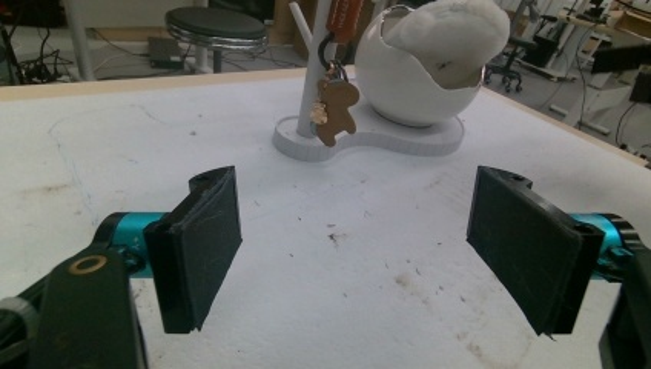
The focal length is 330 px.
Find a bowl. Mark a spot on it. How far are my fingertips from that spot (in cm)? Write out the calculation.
Where the fingertips would meet: pixel (354, 206), depth ≈ 11.4 cm
Bowl: pixel (418, 73), depth ≈ 30.1 cm
Ahead = object depth - fingertip depth = 30.1 - 11.4 = 18.7 cm
Right of the fingertips ≈ 7.4 cm
Down from the fingertips ≈ -10.8 cm
Total distance = √(ahead² + right² + down²) = √(18.7² + 7.4² + (-10.8)²) = 22.8 cm
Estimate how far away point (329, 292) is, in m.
0.187
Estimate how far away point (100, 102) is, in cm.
29.6
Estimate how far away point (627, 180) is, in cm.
41.8
